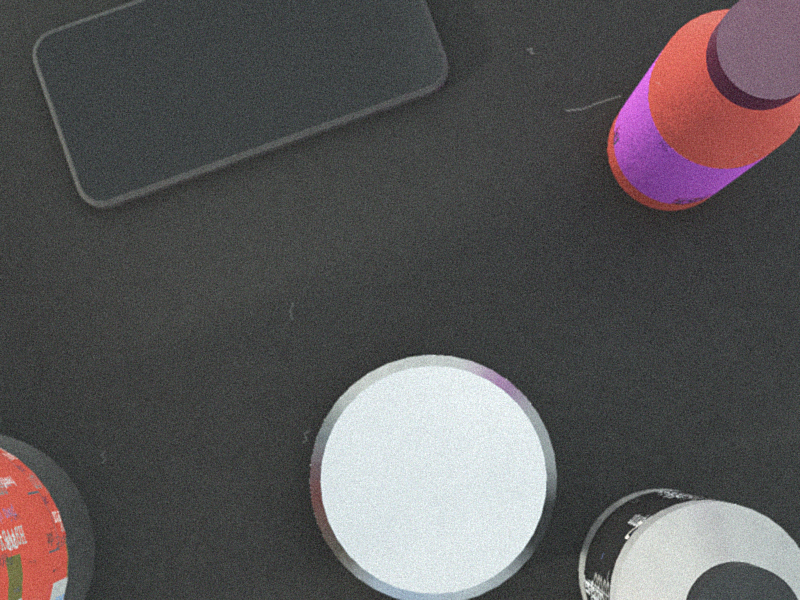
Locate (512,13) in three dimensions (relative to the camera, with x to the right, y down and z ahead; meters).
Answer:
(0.042, -0.108, 0.517)

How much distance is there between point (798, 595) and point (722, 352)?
12.5cm

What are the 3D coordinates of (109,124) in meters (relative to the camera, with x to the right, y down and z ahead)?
(-0.107, -0.065, 0.504)

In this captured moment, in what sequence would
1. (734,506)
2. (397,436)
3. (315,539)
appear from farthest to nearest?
(315,539)
(397,436)
(734,506)

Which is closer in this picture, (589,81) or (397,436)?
(397,436)

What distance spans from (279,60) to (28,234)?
0.11 m

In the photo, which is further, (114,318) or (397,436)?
(114,318)

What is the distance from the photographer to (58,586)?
17.59 inches

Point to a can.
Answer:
(433, 479)

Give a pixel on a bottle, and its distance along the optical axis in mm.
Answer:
[710, 105], 394 mm

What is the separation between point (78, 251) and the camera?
508mm

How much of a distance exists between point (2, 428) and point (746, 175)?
291 millimetres

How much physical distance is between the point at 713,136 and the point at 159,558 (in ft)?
0.81

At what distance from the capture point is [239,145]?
504 millimetres

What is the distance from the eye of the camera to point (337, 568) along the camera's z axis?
0.50 meters

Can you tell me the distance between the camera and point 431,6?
1.696 feet

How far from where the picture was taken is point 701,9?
20.35 inches

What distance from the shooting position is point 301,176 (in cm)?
51.1

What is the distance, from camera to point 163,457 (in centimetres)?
50.2
